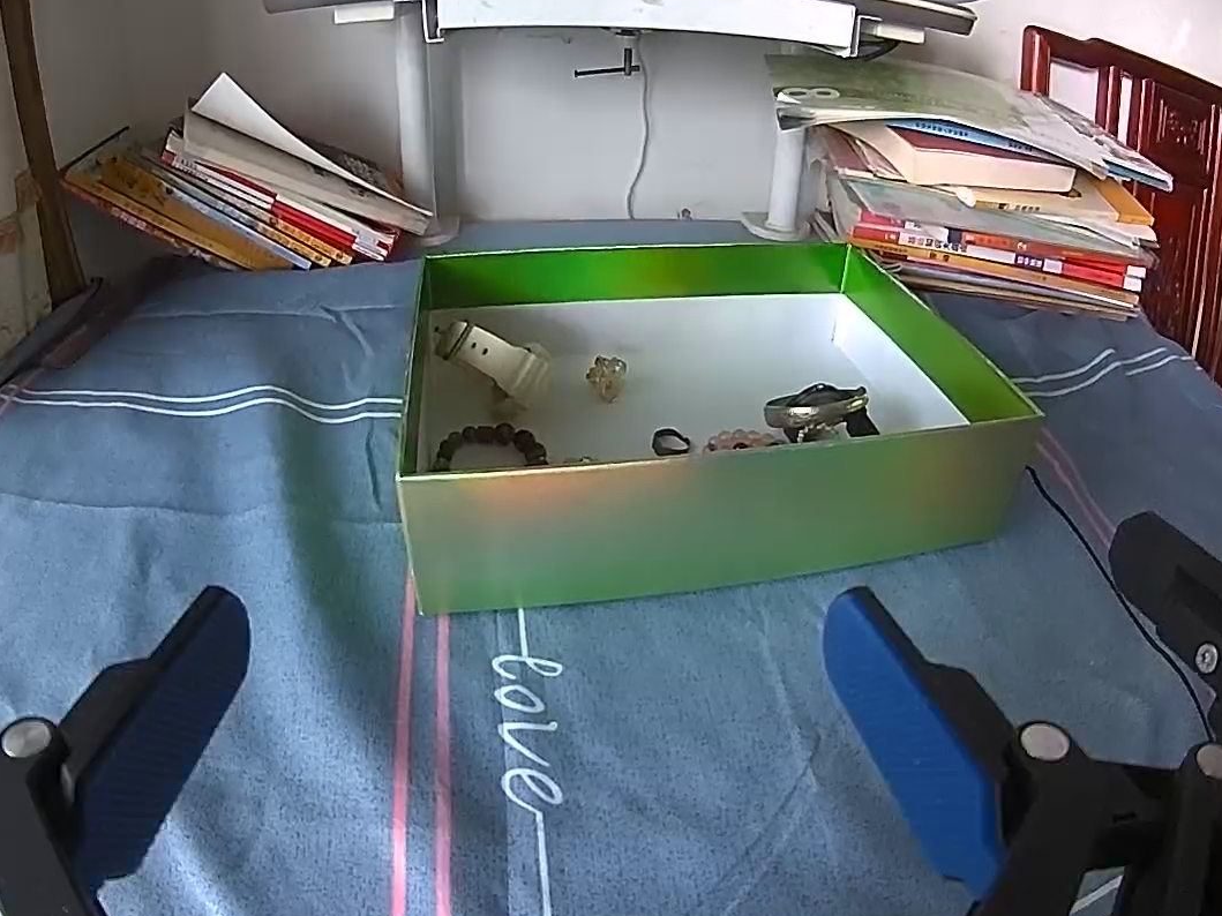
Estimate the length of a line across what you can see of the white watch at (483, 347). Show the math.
Real size ≈ 6.0 cm
Edge pixels: (447, 324), (547, 387)
Size in pixels = sqrt((547 - 447)^2 + (387 - 324)^2) = 118 px
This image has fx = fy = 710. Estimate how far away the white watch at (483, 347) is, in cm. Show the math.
Depth = focal length * real size / size in pixels = 710 * 6.0 / 118 = 36.1 cm
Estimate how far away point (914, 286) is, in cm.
50.2
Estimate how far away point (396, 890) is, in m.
0.175
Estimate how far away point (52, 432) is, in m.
0.381
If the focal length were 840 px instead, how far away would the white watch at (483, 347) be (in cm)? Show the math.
Depth = focal length * real size / size in pixels = 840 * 6.0 / 118 = 42.7 cm
